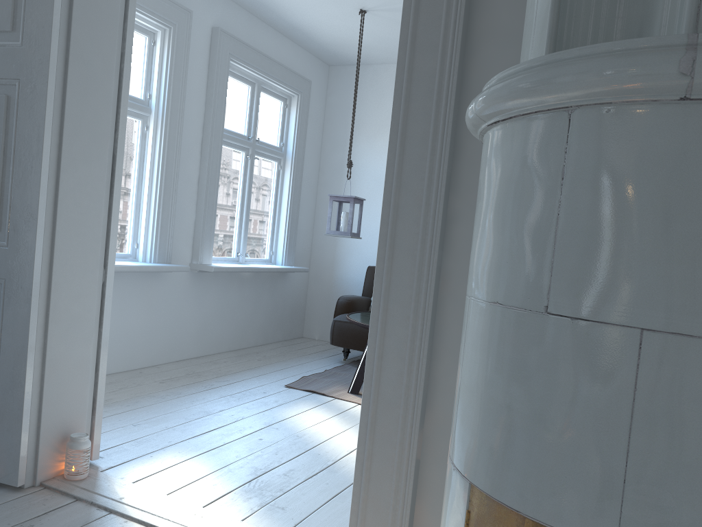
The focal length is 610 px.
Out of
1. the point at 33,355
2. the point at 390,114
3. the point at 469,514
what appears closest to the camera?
the point at 469,514

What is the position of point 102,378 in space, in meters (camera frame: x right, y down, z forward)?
(-1.03, 0.43, 2.51)

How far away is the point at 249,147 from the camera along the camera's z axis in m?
5.21

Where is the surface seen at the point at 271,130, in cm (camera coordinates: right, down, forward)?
(-73, -132, 556)

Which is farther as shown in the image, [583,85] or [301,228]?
[301,228]

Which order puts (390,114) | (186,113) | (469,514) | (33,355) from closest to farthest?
1. (469,514)
2. (33,355)
3. (186,113)
4. (390,114)

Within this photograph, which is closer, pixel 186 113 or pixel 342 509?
pixel 342 509

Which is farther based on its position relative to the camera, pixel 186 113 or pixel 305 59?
pixel 305 59

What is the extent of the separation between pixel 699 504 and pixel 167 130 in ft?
13.1

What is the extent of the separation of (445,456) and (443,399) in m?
0.15

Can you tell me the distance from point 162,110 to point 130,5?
177 centimetres

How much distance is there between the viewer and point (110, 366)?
4.05 m

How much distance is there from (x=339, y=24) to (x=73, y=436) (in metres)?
3.90

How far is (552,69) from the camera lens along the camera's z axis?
0.90 m

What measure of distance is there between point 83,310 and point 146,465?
0.72 metres

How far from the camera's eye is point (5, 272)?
7.23ft

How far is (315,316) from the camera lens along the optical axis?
6310mm

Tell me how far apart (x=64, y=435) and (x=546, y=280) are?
83.1 inches

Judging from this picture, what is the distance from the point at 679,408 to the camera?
0.82 meters

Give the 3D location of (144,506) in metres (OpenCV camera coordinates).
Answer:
(-0.74, 0.83, 2.18)

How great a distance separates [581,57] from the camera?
2.92ft

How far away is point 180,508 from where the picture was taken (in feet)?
7.18

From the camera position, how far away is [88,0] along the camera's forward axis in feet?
7.37
